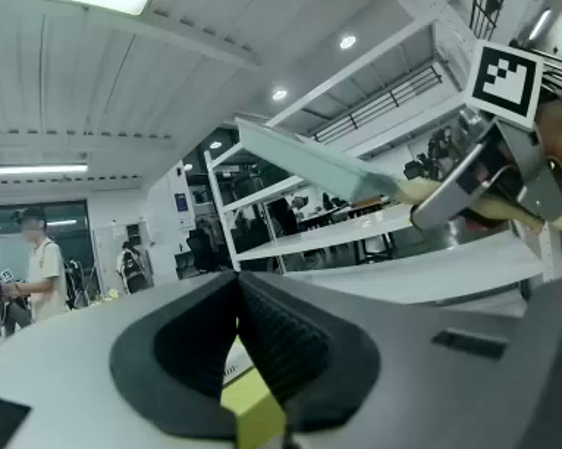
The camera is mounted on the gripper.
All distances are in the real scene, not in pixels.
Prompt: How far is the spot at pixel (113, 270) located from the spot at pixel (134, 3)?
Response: 4.47 m.

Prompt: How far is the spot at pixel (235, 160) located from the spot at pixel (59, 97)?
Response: 2.10 m.

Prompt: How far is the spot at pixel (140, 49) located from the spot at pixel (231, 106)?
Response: 1.36 m.

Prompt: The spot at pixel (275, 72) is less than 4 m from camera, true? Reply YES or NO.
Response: YES.

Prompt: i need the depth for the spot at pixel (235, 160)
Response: 2.12 m.

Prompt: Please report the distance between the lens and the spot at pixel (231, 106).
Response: 2.51 m.

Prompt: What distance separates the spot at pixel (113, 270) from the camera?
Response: 3.65 m.

